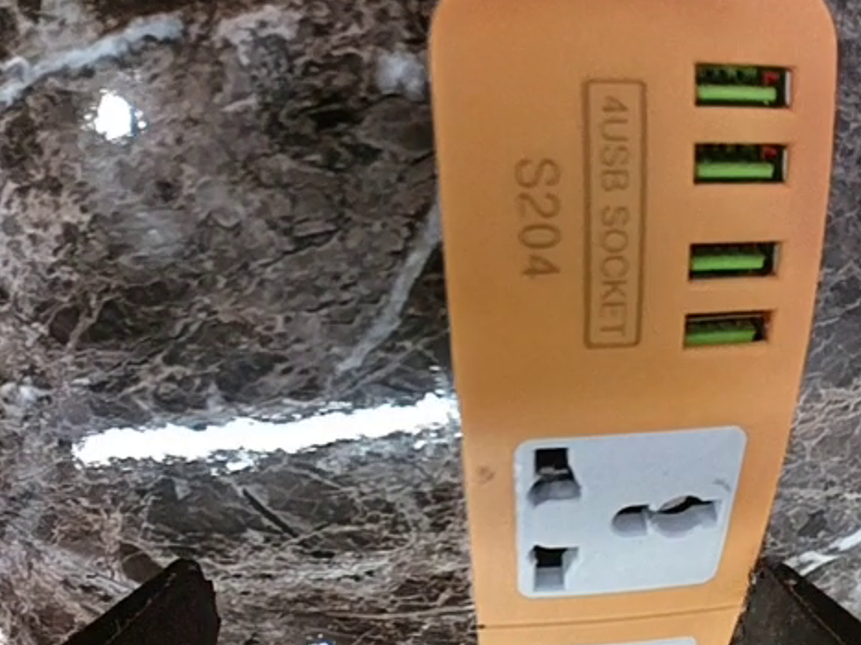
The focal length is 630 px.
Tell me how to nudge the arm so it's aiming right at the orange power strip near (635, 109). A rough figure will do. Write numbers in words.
right two centimetres; up eight centimetres
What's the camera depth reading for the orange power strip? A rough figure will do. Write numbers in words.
seven centimetres
